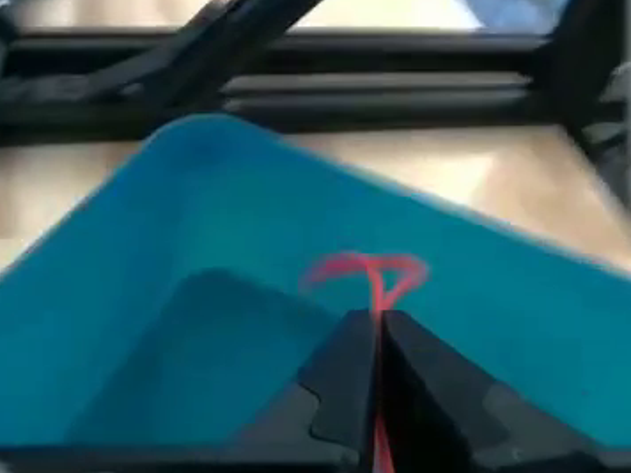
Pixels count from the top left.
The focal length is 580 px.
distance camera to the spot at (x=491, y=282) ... 7.3 inches.
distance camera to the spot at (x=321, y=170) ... 7.3 inches.
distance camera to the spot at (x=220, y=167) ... 7.9 inches.
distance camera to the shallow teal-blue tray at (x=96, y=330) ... 7.4 inches.
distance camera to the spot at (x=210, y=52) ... 10.2 inches.
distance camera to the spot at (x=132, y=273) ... 7.8 inches.
